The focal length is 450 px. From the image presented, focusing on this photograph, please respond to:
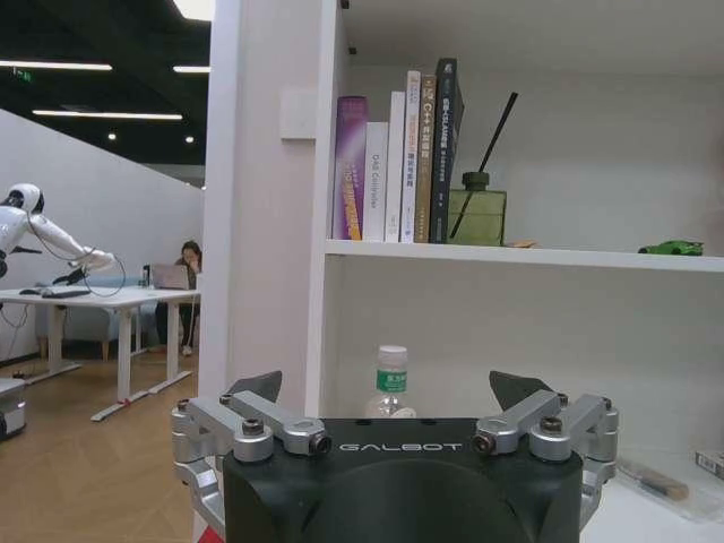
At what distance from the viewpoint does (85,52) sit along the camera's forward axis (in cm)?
527.5

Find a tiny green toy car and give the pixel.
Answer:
[671,248]

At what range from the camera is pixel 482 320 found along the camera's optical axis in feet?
2.626

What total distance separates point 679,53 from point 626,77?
8.6cm

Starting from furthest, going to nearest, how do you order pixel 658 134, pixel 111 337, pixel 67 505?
pixel 111 337 → pixel 67 505 → pixel 658 134

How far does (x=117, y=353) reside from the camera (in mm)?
4073

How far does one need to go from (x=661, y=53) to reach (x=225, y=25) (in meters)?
0.724

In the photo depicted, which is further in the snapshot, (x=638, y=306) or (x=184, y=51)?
(x=184, y=51)

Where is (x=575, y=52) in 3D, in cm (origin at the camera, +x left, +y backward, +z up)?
(-33.6, -70.0, 35.7)

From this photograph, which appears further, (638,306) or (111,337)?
(111,337)

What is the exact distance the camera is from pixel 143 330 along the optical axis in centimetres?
437.0

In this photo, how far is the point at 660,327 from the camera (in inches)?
30.90

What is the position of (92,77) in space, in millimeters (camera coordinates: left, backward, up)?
(3484, -5735, 2596)

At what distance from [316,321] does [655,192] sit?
64.0 cm

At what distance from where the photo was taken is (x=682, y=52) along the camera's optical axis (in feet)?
2.245

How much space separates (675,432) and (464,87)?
71.8cm

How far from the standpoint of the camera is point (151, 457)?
2219 millimetres

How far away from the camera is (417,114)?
0.607 meters
